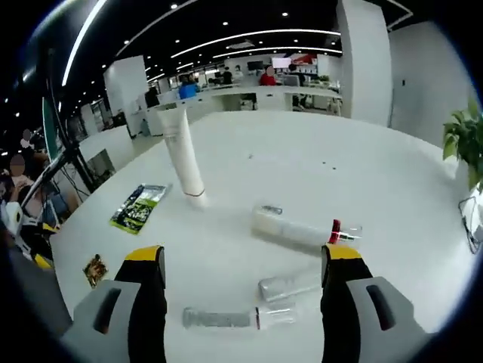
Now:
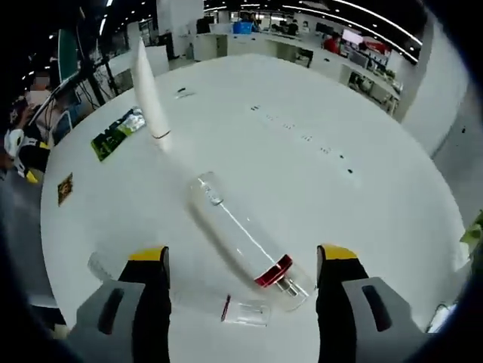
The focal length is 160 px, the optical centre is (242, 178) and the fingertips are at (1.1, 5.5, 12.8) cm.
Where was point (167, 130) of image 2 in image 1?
[203, 187]
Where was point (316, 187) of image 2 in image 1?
[322, 187]
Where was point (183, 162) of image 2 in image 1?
[226, 208]
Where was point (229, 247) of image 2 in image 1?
[308, 242]
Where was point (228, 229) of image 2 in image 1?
[298, 231]
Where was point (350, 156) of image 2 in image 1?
[330, 159]
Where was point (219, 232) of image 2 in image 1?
[294, 236]
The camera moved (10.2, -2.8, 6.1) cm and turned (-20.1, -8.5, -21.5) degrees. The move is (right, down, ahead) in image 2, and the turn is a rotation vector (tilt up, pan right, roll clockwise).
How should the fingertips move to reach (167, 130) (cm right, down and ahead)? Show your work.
Same point in image 1: (203, 187)
Lens distortion: too large to triangulate
Estimated depth ≈ 21.4 cm
Right of the camera ≈ -11.3 cm
Down from the camera ≈ -7.2 cm
Offset = (right, down, depth) − fingertips = (-11.3, -7.2, 21.4) − (1.1, 5.5, 12.8) = (-12.4, -12.7, 8.6) cm
Would closing now pinch that exact spot? no
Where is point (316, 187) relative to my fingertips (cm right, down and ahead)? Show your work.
Same point in image 1: (322, 187)
Lens distortion: too large to triangulate
Estimated depth ≈ 21.0 cm
Right of the camera ≈ 10.5 cm
Down from the camera ≈ 1.4 cm
Offset = (right, down, depth) − fingertips = (10.5, 1.4, 21.0) − (1.1, 5.5, 12.8) = (9.4, -4.1, 8.2) cm
Would closing now pinch that exact spot? no
